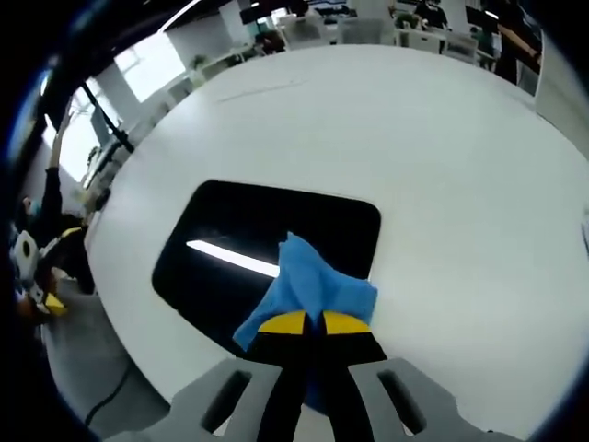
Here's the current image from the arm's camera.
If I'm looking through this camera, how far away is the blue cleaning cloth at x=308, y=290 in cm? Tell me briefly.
It's 11.3 centimetres away.
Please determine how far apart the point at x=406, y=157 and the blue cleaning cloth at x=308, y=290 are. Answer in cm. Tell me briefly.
Straight line: 17.3 centimetres.
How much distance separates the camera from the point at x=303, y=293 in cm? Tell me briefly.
11.3 centimetres from the camera.
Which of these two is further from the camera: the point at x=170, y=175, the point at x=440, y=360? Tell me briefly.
The point at x=170, y=175 sits farther back.
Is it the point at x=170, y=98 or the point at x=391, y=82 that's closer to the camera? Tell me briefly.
That's the point at x=391, y=82.
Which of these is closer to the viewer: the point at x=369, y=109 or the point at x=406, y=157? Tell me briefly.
That would be the point at x=406, y=157.
